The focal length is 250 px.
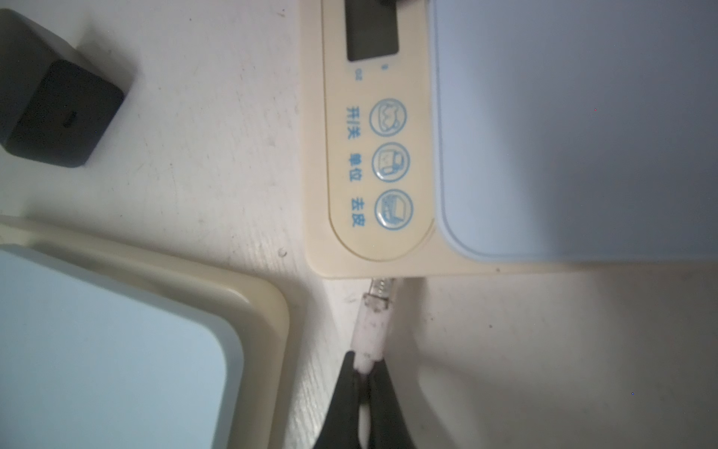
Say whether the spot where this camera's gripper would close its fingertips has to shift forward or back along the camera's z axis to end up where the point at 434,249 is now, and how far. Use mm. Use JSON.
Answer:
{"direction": "back", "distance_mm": 20}

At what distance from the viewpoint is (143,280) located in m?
0.097

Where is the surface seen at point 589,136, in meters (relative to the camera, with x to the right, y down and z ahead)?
(0.061, -0.022, 0.067)

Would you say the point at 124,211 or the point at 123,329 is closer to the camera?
the point at 123,329

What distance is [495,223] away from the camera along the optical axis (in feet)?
0.226

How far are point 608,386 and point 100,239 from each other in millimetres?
214

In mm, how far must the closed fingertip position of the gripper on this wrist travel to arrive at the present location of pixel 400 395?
20

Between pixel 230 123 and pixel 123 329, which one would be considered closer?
pixel 123 329

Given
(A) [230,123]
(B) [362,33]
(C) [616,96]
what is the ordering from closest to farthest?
(C) [616,96]
(B) [362,33]
(A) [230,123]

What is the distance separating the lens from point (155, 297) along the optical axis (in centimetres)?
8.6

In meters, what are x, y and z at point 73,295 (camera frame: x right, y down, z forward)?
(-0.100, 0.023, 0.087)

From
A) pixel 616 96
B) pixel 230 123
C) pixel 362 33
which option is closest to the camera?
pixel 616 96

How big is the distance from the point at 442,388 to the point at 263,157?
0.379 ft

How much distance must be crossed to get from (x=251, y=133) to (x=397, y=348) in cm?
10.7

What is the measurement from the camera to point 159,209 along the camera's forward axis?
0.397 ft

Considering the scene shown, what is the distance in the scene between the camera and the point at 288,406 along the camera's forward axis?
107mm

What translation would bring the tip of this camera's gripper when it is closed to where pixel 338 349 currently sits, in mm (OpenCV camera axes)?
(-10, -2, 9)

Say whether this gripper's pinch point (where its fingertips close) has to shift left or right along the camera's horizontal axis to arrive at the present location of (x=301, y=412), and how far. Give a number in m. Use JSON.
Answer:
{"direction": "left", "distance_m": 0.026}

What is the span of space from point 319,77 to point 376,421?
101 mm

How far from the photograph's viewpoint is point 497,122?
0.233ft

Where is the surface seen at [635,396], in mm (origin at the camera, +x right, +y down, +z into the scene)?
(92, 54, 84)

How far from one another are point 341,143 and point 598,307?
0.338ft

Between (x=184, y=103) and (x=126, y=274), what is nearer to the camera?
(x=126, y=274)

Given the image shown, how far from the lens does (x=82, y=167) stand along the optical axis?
133mm

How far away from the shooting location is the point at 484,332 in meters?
0.094

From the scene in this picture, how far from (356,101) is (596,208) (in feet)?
0.248

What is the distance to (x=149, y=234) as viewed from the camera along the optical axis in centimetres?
12.1
